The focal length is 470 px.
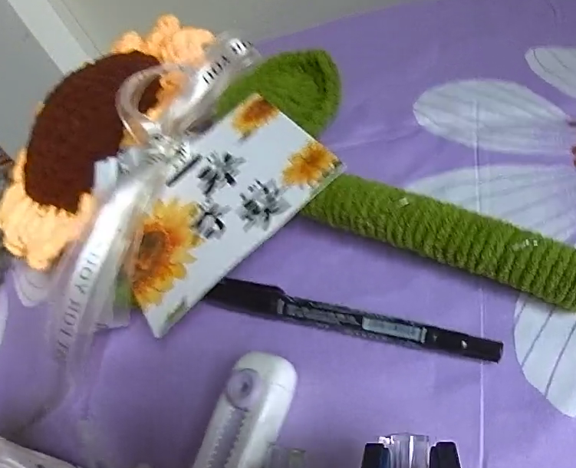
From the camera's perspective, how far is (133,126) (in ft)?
0.79

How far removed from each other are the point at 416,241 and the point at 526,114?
0.11 m

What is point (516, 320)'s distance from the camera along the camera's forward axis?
0.518 ft

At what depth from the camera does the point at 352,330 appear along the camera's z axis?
18.0 cm

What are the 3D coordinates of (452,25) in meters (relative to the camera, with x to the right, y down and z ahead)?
(0.107, -0.155, 0.304)

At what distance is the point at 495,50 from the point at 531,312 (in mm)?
191

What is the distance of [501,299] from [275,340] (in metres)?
0.10

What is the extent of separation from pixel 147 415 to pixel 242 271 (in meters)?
0.08

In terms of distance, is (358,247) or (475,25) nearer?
(358,247)

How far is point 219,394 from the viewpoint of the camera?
0.20 metres

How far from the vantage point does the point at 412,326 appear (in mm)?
167

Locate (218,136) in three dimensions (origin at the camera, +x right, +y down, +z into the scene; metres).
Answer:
(-0.039, -0.054, 0.254)

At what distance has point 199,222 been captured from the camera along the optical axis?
22.4 cm

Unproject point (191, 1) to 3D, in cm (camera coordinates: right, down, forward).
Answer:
(-14.7, -31.7, 58.5)

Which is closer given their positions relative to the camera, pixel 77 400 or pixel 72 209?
pixel 77 400

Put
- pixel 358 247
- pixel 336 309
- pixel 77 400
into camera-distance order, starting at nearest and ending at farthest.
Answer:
pixel 336 309
pixel 358 247
pixel 77 400

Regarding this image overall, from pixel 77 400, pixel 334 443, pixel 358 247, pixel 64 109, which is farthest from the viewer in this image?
pixel 64 109

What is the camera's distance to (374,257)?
0.20 meters

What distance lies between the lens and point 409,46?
11.96 inches

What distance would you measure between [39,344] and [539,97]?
1.127 feet

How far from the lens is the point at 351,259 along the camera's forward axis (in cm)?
20.8

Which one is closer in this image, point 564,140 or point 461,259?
point 461,259

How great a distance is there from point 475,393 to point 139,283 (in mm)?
159
